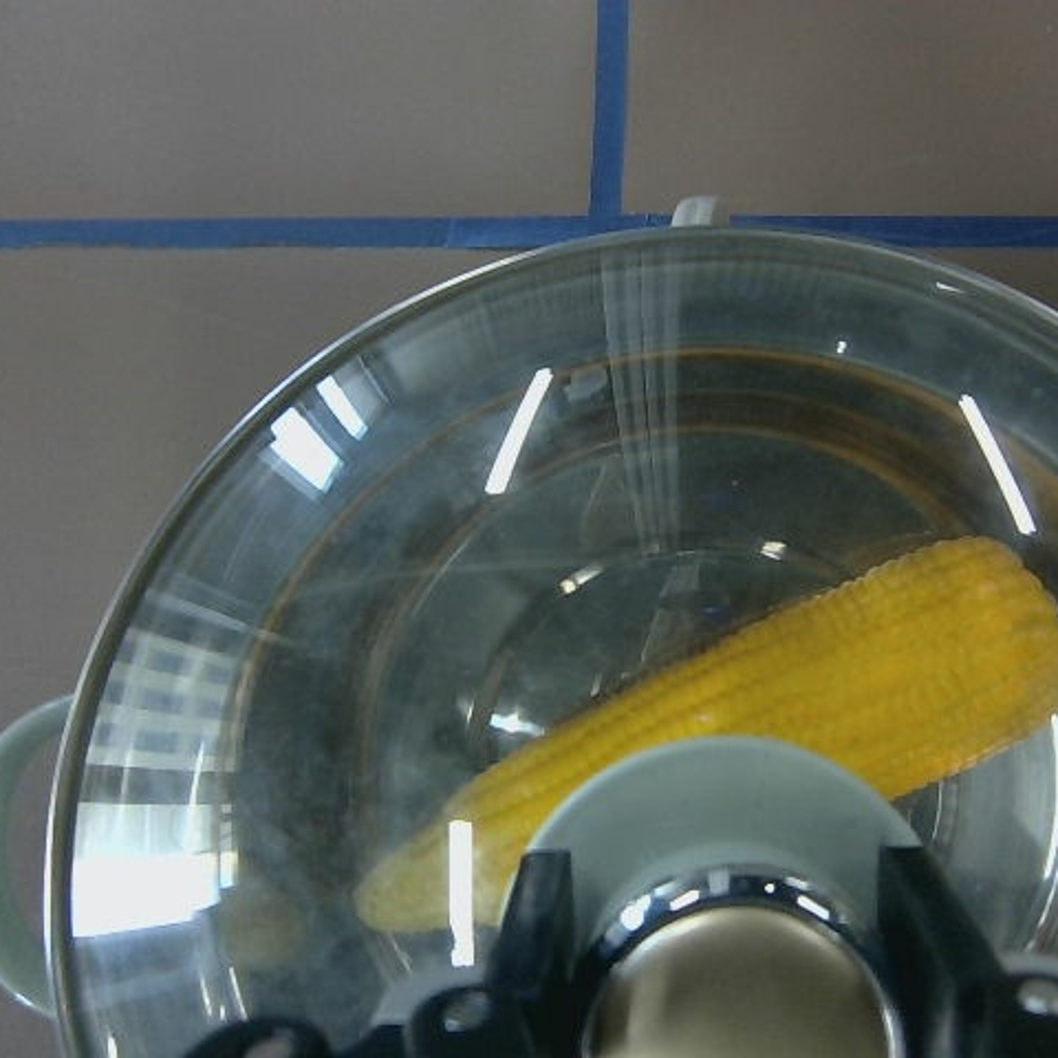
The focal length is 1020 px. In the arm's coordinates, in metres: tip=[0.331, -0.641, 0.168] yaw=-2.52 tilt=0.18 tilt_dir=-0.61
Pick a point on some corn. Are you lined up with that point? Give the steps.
Corn: pixel (913, 671)
Going straight down, the gripper lands at: (723, 905)
Gap right in the image ≈ 0.044 m
Gap up in the image ≈ 0.032 m
Image right, in the arm's axes = (cos(yaw), sin(yaw)) = (cos(-2.52), sin(-2.52)) = (-0.813, -0.582)
Image up, in the arm's axes = (-sin(yaw), cos(yaw)) = (0.582, -0.813)
Move = gap right × image right + gap up × image up = 0.044 × (-0.813, -0.582) + 0.032 × (0.582, -0.813) = (-0.017, -0.052) m
Target = tip + move = (0.331, -0.641) + (-0.017, -0.052) = (0.314, -0.693) m
Distance to move = √((-0.017)² + (-0.052)²) = 0.055 m
Lined up (within 0.02 m)? 0.055 ≥ 0.02, so no
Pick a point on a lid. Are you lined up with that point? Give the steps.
Lid: pixel (600, 450)
Going straight down, the gripper lands at: (723, 905)
Gap right in the image ≈ -0.028 m
Gap up in the image ≈ 0.085 m
Image right, in the arm's axes = (cos(yaw), sin(yaw)) = (cos(-2.52), sin(-2.52)) = (-0.813, -0.582)
Image up, in the arm's axes = (-sin(yaw), cos(yaw)) = (0.582, -0.813)
Move = gap right × image right + gap up × image up = -0.028 × (-0.813, -0.582) + 0.085 × (0.582, -0.813) = (0.072, -0.053) m
Target = tip + move = (0.331, -0.641) + (0.072, -0.053) = (0.403, -0.694) m
Distance to move = √(0.072² + (-0.053)²) = 0.089 m
Lined up (within 0.02 m)? 0.089 ≥ 0.02, so no
